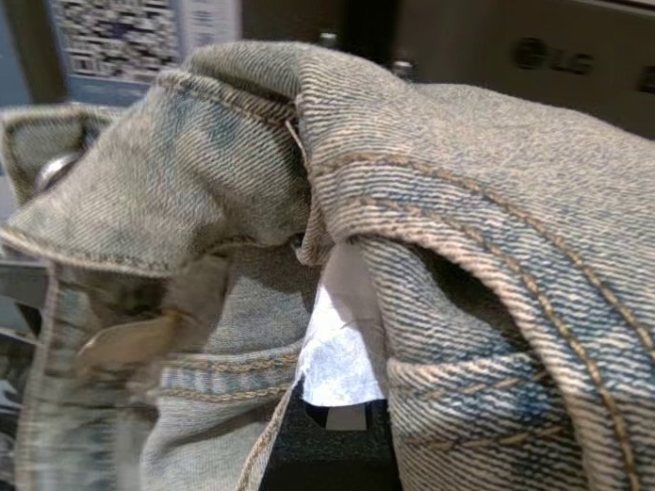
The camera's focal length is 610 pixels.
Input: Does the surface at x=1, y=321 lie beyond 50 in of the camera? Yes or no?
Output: No.
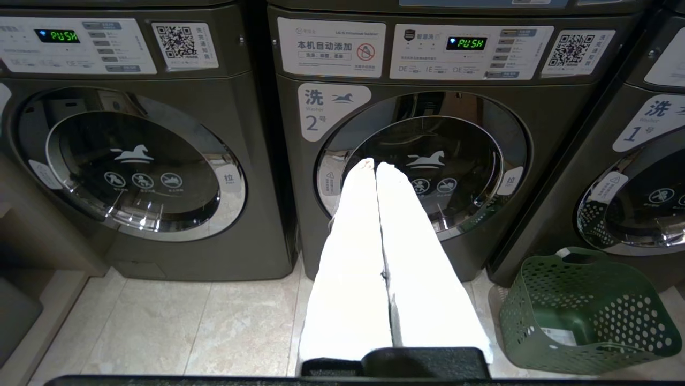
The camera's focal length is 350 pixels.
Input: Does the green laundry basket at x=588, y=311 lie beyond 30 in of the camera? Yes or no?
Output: Yes.
